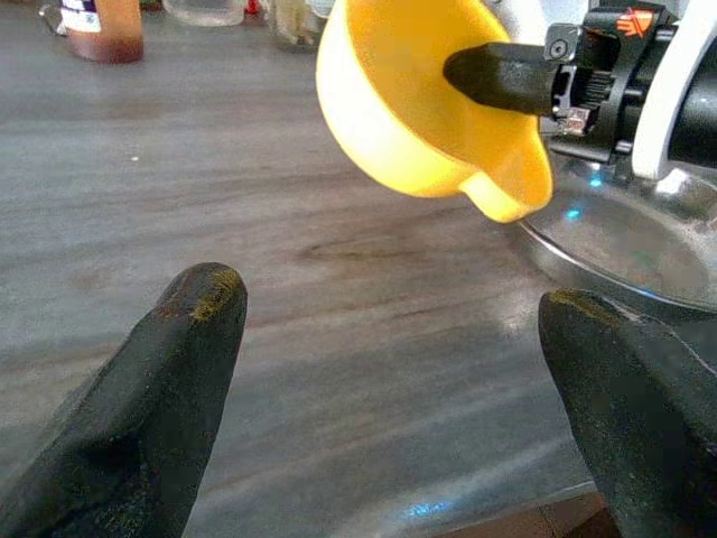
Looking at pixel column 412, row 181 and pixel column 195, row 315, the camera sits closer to pixel column 195, row 315.
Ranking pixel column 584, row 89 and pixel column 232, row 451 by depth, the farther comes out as pixel column 584, row 89.
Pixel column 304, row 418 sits 0.146 meters from the camera.
